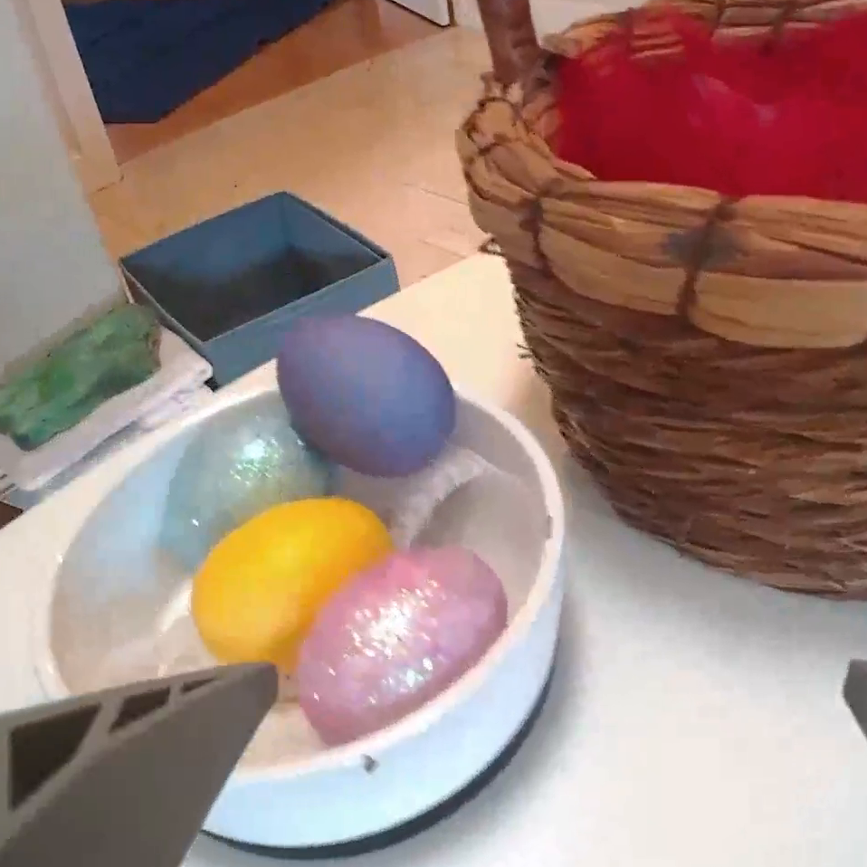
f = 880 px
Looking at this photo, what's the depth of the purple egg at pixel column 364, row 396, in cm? 23.1 centimeters
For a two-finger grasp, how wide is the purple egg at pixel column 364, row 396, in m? 0.052 meters
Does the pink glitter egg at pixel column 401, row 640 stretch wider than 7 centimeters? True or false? False
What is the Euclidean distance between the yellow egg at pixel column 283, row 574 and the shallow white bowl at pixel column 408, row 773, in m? 0.058 meters
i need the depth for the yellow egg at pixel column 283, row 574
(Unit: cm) 21.5 centimeters
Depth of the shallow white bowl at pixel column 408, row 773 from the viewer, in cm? 19.3 centimeters
